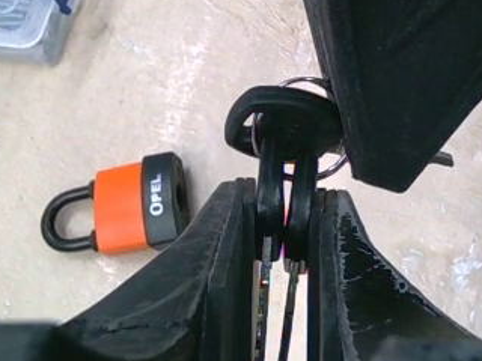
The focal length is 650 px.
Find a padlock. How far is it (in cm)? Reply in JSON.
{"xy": [134, 193], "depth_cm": 31.1}
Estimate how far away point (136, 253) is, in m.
0.322
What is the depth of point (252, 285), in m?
0.087
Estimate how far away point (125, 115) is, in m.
0.355
